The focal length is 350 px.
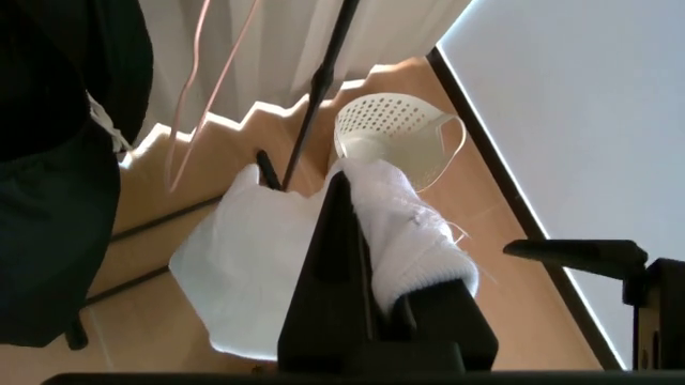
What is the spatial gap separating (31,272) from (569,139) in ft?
5.100

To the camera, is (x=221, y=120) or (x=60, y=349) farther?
(x=221, y=120)

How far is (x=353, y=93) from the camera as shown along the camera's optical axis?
1.605m

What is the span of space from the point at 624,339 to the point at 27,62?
1949 mm

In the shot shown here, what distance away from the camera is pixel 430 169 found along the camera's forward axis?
128.8 cm

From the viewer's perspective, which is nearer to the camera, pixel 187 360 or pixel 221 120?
pixel 187 360

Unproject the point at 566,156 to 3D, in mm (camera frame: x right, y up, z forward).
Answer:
(875, 137, 1341)

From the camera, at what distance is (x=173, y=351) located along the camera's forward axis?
1.133m

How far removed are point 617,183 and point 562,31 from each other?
561 millimetres

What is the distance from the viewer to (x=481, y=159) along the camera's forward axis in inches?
66.48

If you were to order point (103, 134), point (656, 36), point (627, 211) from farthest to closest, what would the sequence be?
1. point (627, 211)
2. point (656, 36)
3. point (103, 134)

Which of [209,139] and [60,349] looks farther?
[209,139]

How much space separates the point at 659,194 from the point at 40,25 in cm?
154.4

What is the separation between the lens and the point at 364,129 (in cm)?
148.4

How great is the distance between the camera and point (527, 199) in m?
1.569

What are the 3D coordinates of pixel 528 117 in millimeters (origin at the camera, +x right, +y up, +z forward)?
(768, 307, 1421)

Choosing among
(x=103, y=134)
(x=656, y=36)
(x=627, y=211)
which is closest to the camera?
(x=103, y=134)

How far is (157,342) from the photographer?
3.704 feet

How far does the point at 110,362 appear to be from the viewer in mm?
1081

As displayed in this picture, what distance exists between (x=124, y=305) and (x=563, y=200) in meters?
1.673

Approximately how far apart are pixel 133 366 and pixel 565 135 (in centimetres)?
169.2

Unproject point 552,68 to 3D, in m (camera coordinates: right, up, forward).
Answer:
(0.778, 0.450, 1.269)

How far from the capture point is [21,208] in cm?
38.2
